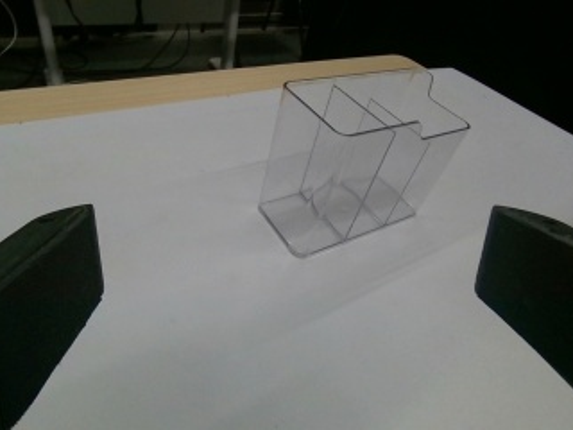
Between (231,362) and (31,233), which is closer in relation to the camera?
(31,233)

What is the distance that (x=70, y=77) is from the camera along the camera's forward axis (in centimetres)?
156.2

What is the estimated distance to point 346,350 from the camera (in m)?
0.229

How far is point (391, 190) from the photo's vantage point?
276 mm

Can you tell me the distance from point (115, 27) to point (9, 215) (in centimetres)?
197.5

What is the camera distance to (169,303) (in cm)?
22.6

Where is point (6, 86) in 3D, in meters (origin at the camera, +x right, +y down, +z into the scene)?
(-1.094, -0.500, 1.442)

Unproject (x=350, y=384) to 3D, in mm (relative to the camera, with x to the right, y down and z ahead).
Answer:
(34, 93, 215)

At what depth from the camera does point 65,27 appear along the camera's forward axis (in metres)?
1.710

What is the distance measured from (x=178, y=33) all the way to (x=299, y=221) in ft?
7.107

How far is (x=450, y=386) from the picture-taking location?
0.227 metres

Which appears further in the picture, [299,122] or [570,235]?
[299,122]

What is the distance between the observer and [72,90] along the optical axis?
0.404 m

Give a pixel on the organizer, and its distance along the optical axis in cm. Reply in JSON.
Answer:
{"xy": [359, 171], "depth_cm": 23.5}

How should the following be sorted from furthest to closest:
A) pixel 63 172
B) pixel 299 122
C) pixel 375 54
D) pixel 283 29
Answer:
pixel 283 29
pixel 375 54
pixel 63 172
pixel 299 122

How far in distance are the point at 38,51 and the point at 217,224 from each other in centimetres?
192.1

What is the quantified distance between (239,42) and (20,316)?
231.3cm

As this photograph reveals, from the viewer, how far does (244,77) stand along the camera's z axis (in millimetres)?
501
